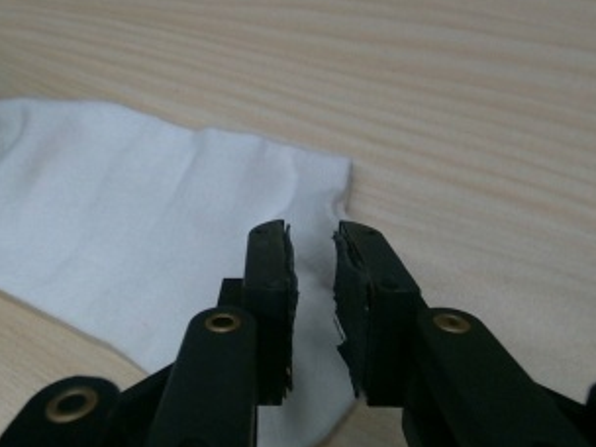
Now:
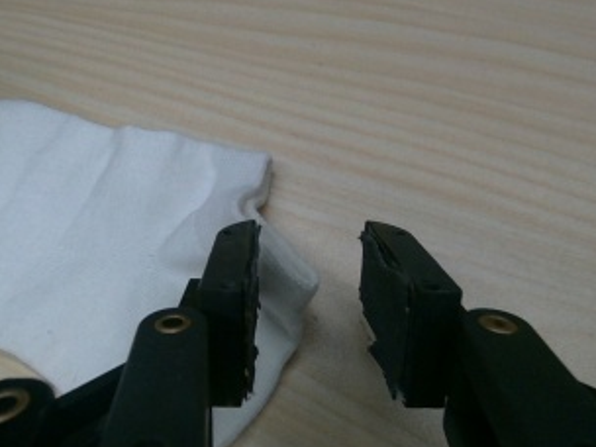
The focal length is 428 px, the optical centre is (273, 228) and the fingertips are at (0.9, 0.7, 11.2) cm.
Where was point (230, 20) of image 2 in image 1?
[301, 25]
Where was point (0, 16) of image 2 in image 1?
[76, 19]
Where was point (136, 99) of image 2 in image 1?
[213, 101]
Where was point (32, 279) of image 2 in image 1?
[123, 273]
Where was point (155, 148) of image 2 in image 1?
[239, 150]
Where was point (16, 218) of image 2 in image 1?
[105, 214]
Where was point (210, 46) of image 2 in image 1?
[283, 50]
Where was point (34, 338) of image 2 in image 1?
[130, 329]
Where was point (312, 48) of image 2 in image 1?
[385, 53]
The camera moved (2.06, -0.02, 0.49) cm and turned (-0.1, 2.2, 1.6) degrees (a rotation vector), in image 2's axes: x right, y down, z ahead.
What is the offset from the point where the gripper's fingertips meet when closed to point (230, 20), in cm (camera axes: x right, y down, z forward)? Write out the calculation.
Match in image 1: (301, 25)
Lens distortion: small
With the camera's turn undone = (301, 25) rotated by (0.1, -2.2, -1.6) degrees = (279, 24)
Shift in x = 279 - 230 = 49 px
Pixels from centre = 279 - 273 = 6 px
Depth = (focal length * move right - pixels from centre * move ahead) / shift = (428 * 2.06 - 6 * 0.49) / 49 = (881.68 - 2.94) / 49 = 878.74 / 49 = 17.9 cm
Right of the camera = (x - centre x) * depth / focal length = (230 - 273) * 17.9 / 428 = -1.8 cm
Down from the camera = (y - centre y) * depth / focal length = (20 - 228) * 17.9 / 428 = -8.7 cm
Offset = (right, down, depth) - fingertips = (-1.8, -8.7, 17.9) - (0.9, 0.7, 11.2) = (-2.7, -9.4, 6.7) cm
Would the fingertips close on that exact spot? no
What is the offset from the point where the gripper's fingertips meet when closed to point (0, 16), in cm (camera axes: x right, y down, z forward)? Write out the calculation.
Match in image 1: (76, 19)
Lens distortion: small
With the camera's turn undone = (76, 19) rotated by (0.1, -2.2, -1.6) degrees = (50, 20)
Shift in x = 50 - 0 = 50 px
Pixels from centre = 50 - 273 = -223 px
Depth = (focal length * move right - pixels from centre * move ahead) / shift = (428 * 2.06 - (-223) * 0.49) / 50 = (881.68 - (-109.27)) / 50 = 990.95 / 50 = 19.8 cm
Right of the camera ≈ -12.8 cm
Down from the camera ≈ -9.9 cm
Offset = (right, down, depth) - fingertips = (-12.8, -9.9, 19.8) - (0.9, 0.7, 11.2) = (-13.7, -10.6, 8.6) cm
Would the fingertips close on that exact spot? no
